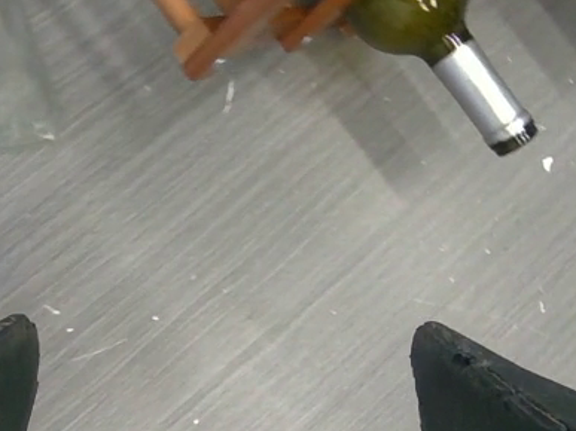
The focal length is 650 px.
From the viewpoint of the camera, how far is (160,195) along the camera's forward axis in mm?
430

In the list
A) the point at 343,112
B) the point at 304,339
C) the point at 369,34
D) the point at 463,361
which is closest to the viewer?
the point at 463,361

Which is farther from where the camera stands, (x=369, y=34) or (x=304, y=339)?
(x=304, y=339)

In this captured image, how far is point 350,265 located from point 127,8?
235mm

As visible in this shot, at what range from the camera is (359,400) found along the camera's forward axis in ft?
1.447

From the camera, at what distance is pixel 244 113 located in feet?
1.478

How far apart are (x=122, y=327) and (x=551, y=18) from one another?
15.46 inches

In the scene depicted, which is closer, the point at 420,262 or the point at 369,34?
the point at 369,34

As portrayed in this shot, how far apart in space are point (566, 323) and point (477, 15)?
0.237 metres

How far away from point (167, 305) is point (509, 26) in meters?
0.328

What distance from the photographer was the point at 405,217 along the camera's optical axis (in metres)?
0.466

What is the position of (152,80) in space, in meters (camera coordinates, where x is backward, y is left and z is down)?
(-0.439, 0.093, -0.092)

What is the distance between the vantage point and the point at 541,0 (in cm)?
51.4

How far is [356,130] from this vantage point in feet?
1.532

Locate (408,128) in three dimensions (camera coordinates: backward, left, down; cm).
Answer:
(-47.6, -8.5, -6.2)

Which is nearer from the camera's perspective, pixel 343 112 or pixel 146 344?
pixel 146 344

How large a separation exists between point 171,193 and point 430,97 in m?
0.201

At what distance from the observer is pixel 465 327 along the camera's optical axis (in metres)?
0.465

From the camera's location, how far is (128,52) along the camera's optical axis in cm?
43.8

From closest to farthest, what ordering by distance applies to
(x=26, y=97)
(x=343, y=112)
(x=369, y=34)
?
(x=26, y=97) → (x=369, y=34) → (x=343, y=112)

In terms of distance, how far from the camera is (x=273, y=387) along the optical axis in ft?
1.408

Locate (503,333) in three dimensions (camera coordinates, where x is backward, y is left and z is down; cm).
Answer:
(-47.1, -15.3, 8.5)

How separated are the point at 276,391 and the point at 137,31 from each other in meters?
0.263
